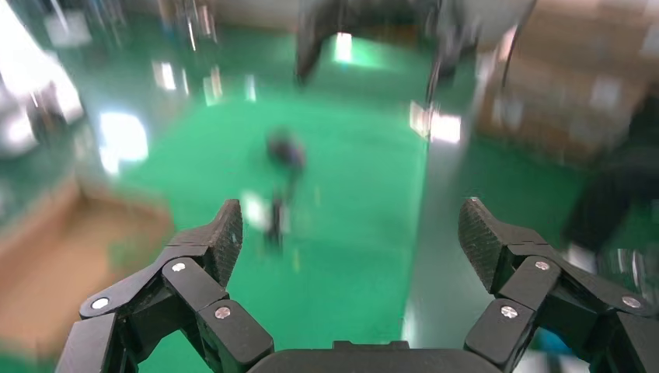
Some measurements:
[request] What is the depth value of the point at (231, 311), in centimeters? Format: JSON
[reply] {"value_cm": 8.7}
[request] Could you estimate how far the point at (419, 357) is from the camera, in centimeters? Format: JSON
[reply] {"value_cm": 7.1}
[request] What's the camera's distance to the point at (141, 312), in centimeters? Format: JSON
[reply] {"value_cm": 9.4}
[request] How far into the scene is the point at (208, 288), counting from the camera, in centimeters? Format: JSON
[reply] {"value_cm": 9.5}
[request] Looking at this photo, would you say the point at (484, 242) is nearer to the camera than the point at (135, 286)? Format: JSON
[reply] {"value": false}
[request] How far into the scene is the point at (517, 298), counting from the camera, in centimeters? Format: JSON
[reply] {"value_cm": 8.8}
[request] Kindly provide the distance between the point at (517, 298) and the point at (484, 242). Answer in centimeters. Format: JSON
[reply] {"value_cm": 4.5}
